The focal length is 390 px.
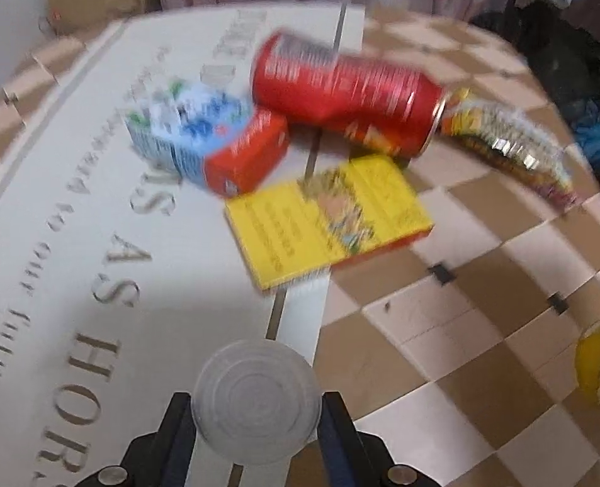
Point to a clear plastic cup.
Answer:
(255,401)

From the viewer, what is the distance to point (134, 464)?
70 millimetres

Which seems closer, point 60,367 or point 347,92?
point 60,367

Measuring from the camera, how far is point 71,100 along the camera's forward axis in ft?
0.896

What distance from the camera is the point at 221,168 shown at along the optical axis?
0.200 m

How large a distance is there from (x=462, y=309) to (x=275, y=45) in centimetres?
18.0

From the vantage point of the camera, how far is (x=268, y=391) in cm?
11.4

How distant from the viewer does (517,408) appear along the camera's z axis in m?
0.164

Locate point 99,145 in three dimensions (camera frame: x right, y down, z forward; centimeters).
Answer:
(-13.8, -7.4, 24.2)

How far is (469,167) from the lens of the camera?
24.1 cm

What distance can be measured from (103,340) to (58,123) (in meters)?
0.198

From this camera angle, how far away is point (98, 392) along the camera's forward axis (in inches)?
6.24

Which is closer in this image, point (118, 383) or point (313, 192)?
point (118, 383)

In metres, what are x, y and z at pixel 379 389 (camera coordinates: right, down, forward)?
(0.038, 0.066, 0.168)

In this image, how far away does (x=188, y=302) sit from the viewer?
7.28 inches

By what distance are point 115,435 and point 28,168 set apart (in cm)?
20.8

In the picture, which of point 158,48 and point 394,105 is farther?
point 158,48

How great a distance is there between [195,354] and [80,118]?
0.217m
